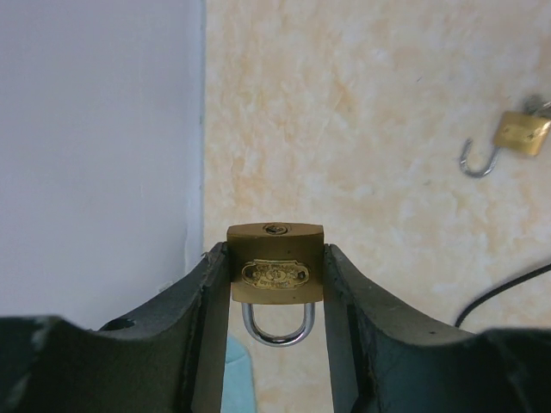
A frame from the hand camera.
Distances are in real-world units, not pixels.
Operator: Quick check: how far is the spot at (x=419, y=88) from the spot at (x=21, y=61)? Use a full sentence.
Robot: The Euclidean distance from the spot at (x=419, y=88) to the spot at (x=21, y=61) measures 45.3 centimeters.
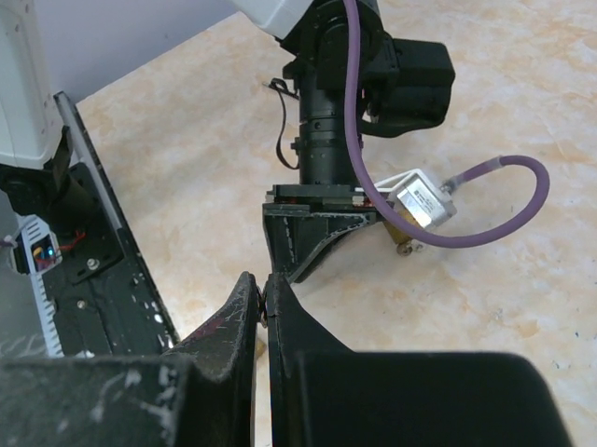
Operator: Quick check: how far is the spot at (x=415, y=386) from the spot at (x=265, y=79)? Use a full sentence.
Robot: The Euclidean distance from the spot at (x=415, y=386) to the spot at (x=265, y=79) measures 62.4 centimeters.
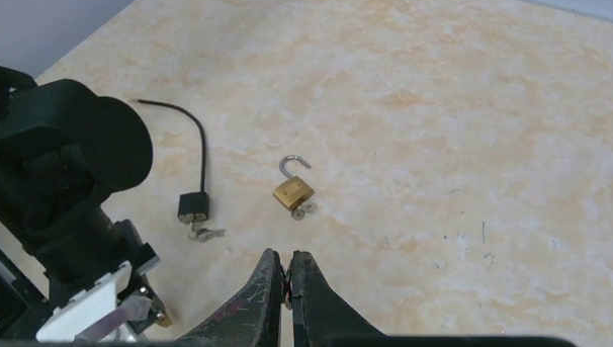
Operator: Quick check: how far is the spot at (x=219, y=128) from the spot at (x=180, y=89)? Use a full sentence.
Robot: The Euclidean distance from the spot at (x=219, y=128) to the spot at (x=180, y=89) measures 11.3 centimeters.
